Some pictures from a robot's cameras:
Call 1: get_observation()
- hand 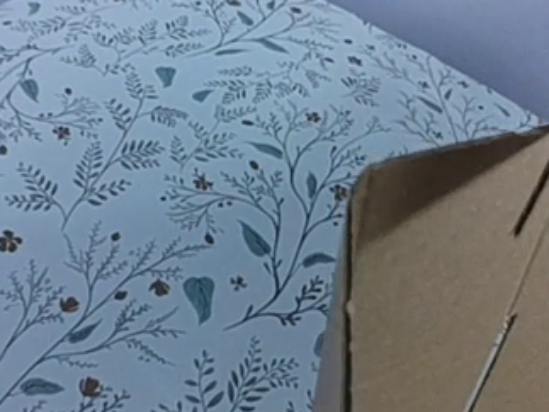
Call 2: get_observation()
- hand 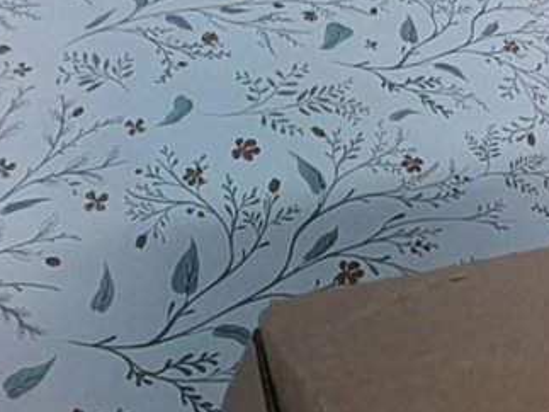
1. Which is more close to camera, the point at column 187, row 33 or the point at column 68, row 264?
the point at column 68, row 264
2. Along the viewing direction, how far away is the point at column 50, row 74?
13.9 in
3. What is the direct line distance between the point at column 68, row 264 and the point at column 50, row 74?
5.3 in
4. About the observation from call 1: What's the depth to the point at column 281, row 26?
23.7 in
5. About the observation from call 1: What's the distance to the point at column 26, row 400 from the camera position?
10.7 in
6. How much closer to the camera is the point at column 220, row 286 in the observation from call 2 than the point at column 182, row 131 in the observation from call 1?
5.6 in
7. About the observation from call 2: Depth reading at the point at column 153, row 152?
13.2 in
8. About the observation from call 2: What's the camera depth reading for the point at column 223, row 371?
11.0 in
